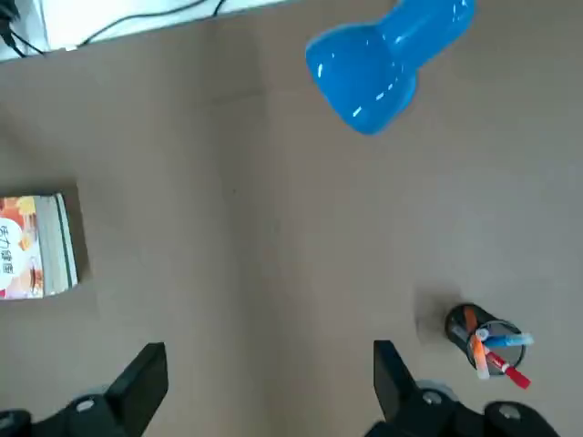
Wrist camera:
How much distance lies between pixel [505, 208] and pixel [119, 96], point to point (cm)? roughly 70.8 centimeters
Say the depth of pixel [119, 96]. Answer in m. That's 0.623 meters.
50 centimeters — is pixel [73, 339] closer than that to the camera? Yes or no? no
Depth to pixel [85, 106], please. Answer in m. Roughly 0.626 meters.
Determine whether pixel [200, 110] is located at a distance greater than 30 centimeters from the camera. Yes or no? yes
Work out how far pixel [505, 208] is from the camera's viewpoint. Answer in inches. The depth is 24.2 inches.
